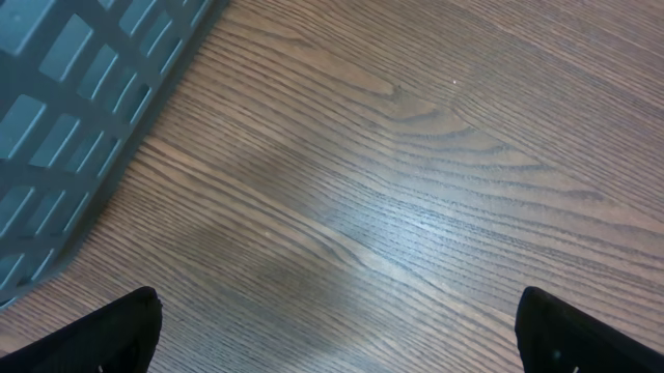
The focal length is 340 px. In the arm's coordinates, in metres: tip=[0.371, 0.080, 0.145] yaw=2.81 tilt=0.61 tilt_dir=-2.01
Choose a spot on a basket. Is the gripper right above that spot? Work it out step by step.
Basket: at (72, 93)
Going straight down, the gripper lands at: (315, 264)
Offset right in the picture: about -0.109 m
Offset up in the picture: about 0.080 m
Picture right, in the arm's axes = (cos(yaw), sin(yaw)) = (cos(2.81), sin(2.81)) = (-0.946, 0.326)
Picture up, in the arm's axes = (-sin(yaw), cos(yaw)) = (-0.326, -0.946)
Move = offset right * picture right + offset up * picture up = -0.109 * (-0.946, 0.326) + 0.080 * (-0.326, -0.946) = (0.077, -0.111) m
Target = tip + move = (0.371, 0.080) + (0.077, -0.111) = (0.448, -0.031) m
Distance to move = sqrt(0.077^2 + (-0.111)^2) = 0.135 m
Lined up (within 0.02 m)? 0.135 >= 0.02, so no
